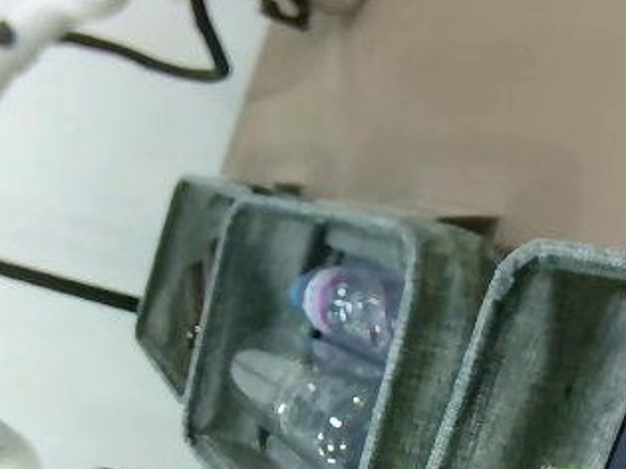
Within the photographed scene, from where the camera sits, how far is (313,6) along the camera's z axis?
0.796 metres

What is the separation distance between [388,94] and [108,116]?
0.908m

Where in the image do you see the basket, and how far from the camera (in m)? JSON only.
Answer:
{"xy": [617, 344], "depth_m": 0.329}

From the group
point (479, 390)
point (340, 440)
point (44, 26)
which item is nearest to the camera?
point (479, 390)

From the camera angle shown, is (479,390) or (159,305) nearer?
(479,390)

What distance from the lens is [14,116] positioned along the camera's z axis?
1351 mm

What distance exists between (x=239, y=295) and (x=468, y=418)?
0.340 m

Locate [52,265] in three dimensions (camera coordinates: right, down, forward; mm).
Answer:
(-518, 56, 1384)

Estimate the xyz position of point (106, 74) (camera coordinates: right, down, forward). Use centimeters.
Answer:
(-41.9, -32.9, 141.8)

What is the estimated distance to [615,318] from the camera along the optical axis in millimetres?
332

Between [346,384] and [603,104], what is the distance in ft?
0.845

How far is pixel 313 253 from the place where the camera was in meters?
0.640

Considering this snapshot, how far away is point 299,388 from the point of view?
52.8cm

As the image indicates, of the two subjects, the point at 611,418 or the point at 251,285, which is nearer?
the point at 611,418

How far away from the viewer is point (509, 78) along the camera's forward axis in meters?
0.501

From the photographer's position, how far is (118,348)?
4.856 ft

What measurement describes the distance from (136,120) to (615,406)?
4.163 ft

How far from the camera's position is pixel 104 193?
1419mm
